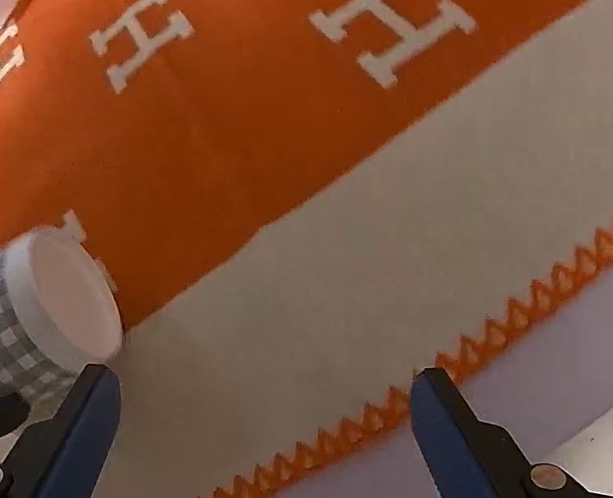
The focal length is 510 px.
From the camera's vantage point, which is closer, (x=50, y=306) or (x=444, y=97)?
(x=50, y=306)

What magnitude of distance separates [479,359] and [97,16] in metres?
0.23

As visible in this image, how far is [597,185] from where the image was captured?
14.7 centimetres

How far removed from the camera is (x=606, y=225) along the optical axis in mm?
145

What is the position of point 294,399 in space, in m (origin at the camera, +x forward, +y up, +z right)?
(0.164, -0.050, -0.003)

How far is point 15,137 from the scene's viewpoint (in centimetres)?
22.4

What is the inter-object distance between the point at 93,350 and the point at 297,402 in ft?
0.23

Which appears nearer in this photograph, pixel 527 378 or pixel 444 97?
pixel 527 378

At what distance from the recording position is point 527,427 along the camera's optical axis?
0.14 m

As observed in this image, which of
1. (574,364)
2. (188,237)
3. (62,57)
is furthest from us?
(62,57)

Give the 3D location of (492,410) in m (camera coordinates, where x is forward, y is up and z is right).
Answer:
(0.146, -0.051, 0.060)

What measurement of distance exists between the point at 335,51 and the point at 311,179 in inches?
2.05

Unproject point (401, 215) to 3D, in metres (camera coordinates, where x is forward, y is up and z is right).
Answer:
(0.165, 0.011, 0.031)

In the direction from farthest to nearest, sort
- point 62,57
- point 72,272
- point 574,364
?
1. point 62,57
2. point 72,272
3. point 574,364

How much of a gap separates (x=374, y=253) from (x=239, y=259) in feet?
0.16

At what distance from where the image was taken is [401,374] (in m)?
0.16

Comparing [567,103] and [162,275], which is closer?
[567,103]

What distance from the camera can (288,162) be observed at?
17.9cm

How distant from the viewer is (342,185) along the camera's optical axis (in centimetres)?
17.2

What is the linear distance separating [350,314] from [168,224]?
0.256 ft

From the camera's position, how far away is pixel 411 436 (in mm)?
152

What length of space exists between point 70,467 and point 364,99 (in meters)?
0.15

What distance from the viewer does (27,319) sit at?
0.463 ft
